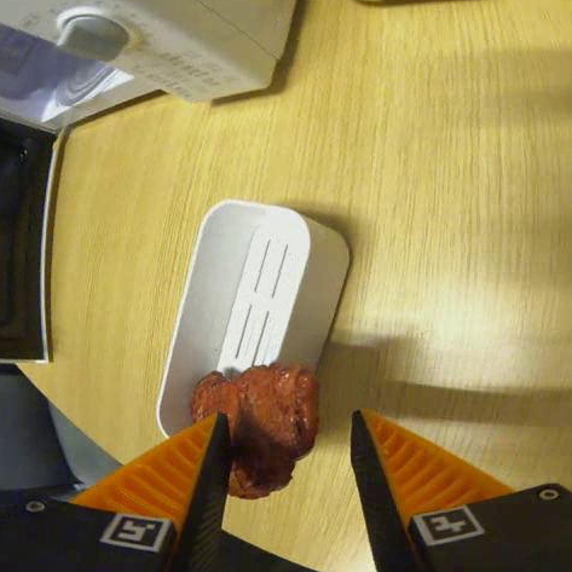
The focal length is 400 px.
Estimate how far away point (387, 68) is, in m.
0.227
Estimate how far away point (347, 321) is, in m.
0.237
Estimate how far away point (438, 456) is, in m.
0.102
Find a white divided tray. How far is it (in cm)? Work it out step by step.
Pixel: (272, 259)
Edge pixels: (180, 310), (322, 345)
Size in the image = sqrt((322 - 180)^2 + (345 - 310)^2) = 146 px
True size ≈ 8.6 cm
Distance = focal length * true size / size in the image = 400 * 8.6 / 146 = 23.6 cm
